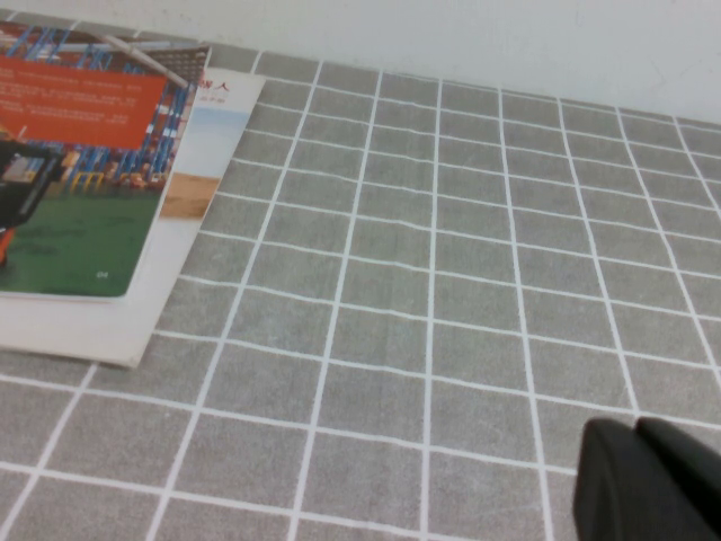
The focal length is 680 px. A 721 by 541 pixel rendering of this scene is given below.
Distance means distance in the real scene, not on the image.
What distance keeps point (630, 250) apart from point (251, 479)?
0.27m

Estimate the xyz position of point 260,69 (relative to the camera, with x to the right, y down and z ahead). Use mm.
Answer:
(-75, -164, 520)

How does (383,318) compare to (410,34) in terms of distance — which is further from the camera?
(410,34)

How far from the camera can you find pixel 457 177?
442 mm

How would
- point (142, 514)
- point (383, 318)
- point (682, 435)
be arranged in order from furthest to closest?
point (383, 318), point (142, 514), point (682, 435)

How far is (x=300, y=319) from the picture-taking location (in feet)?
1.06

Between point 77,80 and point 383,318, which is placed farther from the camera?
point 77,80

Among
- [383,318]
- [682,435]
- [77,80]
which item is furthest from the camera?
[77,80]

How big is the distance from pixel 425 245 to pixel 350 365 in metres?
0.10

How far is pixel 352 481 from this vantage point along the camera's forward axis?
263mm

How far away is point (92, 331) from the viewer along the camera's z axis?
0.987ft

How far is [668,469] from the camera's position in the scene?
96 millimetres

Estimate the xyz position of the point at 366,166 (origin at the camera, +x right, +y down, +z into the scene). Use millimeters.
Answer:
(5, -77, 438)

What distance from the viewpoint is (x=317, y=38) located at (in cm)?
53.7

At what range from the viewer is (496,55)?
0.53 metres

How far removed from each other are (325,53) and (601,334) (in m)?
0.32

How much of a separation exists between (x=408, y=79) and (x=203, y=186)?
22.1 centimetres

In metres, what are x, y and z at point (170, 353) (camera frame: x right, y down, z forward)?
(-0.082, 0.029, 0.298)

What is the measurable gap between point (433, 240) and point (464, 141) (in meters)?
0.12

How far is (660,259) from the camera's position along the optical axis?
0.40 metres

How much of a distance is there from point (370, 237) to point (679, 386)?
0.565 feet

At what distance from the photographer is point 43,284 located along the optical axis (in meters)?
0.32
